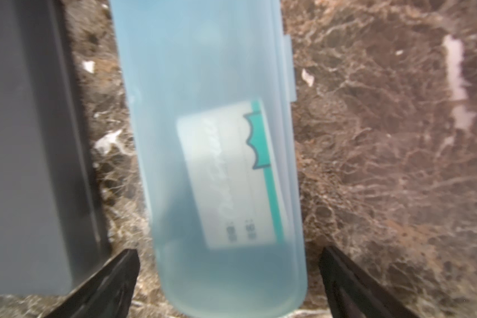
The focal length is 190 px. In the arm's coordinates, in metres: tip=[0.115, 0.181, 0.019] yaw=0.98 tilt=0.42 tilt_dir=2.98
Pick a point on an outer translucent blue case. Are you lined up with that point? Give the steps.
Outer translucent blue case: at (204, 45)
Where the gripper would land: (229, 249)
Gap right in the image ≈ -0.014 m
Gap up in the image ≈ 0.101 m
Image right, in the arm's axes = (cos(yaw), sin(yaw)) = (cos(0.98), sin(0.98)) = (0.557, 0.830)
Image up, in the arm's axes = (-sin(yaw), cos(yaw)) = (-0.830, 0.557)
Move = gap right × image right + gap up × image up = -0.014 × (0.557, 0.830) + 0.101 × (-0.830, 0.557) = (-0.092, 0.045) m
Goal = tip + move = (0.115, 0.181) + (-0.092, 0.045) = (0.023, 0.226) m
Distance to move = √((-0.092)² + 0.045²) = 0.102 m
Lined up (within 0.02 m)? 0.102 ≥ 0.02, so no
